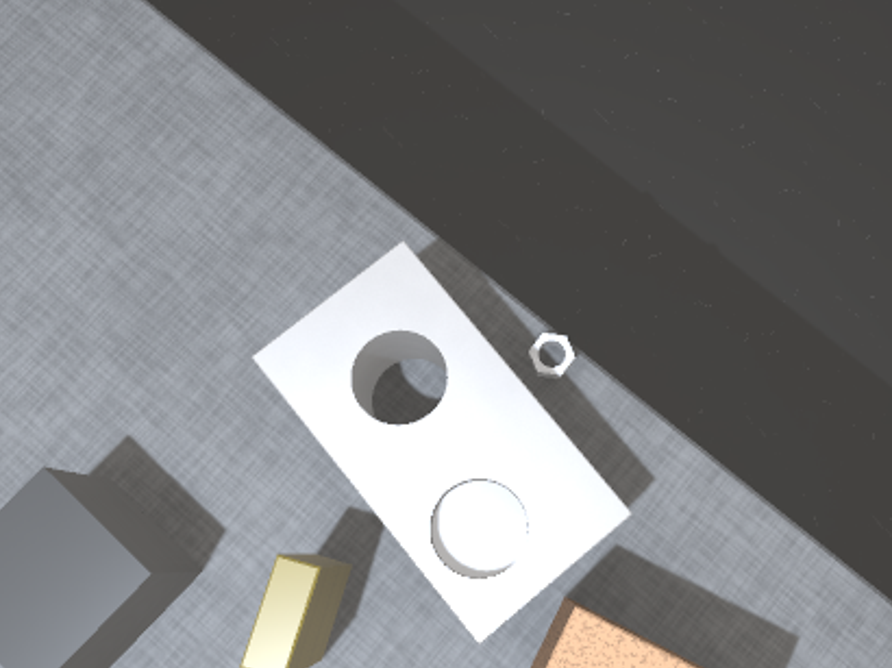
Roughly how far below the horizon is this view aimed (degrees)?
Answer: Approximately 76 deg
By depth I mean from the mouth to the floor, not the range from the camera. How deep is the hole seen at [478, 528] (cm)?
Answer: Approximately 1 centimetre
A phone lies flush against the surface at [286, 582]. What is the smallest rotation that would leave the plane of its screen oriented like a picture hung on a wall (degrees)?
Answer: Approximately 90 deg
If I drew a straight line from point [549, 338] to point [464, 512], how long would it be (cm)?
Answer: Approximately 8 centimetres
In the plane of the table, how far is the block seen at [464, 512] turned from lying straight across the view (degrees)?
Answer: Approximately 51 deg
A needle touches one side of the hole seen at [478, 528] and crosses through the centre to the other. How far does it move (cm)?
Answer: Approximately 3 centimetres
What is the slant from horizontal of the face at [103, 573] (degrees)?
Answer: Approximately 0 deg
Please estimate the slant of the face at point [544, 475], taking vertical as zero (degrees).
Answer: Approximately 90 deg
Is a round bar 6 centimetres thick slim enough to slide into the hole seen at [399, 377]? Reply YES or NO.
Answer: NO
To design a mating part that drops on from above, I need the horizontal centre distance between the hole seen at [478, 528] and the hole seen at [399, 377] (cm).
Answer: Approximately 6 centimetres
